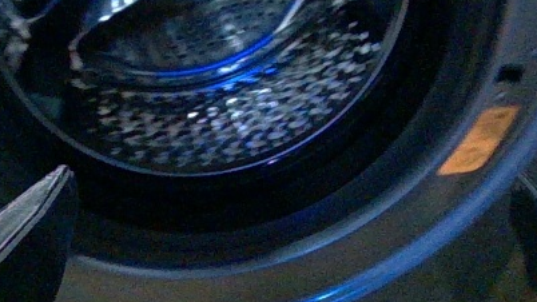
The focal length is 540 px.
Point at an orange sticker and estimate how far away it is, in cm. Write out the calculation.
Pixel: (480, 139)
Opposite edges: (456, 173), (509, 104)
Apparent size = √((509 − 456)² + (173 − 104)²) = 87 px
Actual size ≈ 6.3 cm
Distance = focal length × actual size ÷ apparent size = 540 × 6.3 ÷ 87 = 39.1 cm
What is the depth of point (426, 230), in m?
0.417
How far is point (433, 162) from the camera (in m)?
0.390
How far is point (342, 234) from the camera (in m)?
0.415
